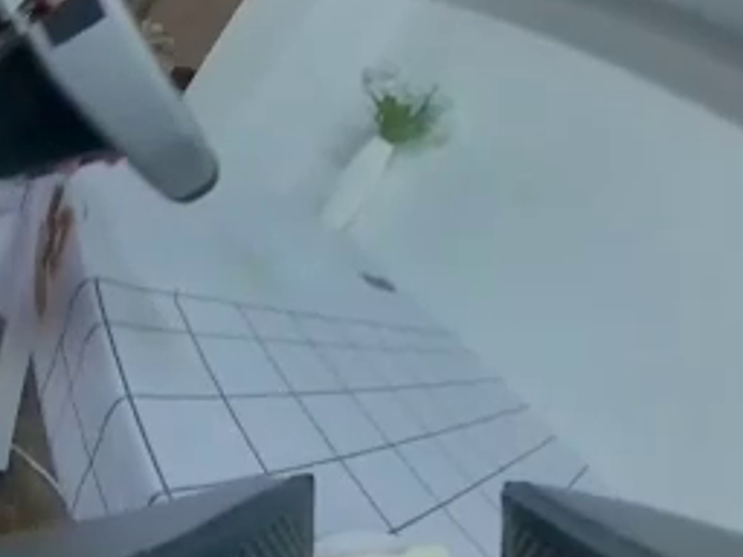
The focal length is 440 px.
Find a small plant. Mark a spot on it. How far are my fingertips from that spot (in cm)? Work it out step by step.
Where the fingertips would meet: pixel (383, 467), depth ≈ 10.7 cm
Small plant: pixel (410, 117), depth ≈ 84.4 cm
Ahead = object depth - fingertip depth = 84.4 - 10.7 = 73.7 cm
Right of the fingertips ≈ 0.7 cm
Down from the fingertips ≈ -34.3 cm
Total distance = sqrt(ahead^2 + right^2 + down^2) = sqrt(73.7^2 + 0.7^2 + (-34.3)^2) = 81.3 cm
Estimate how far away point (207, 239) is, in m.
0.49
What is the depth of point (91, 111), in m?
0.12
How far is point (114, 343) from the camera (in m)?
0.26
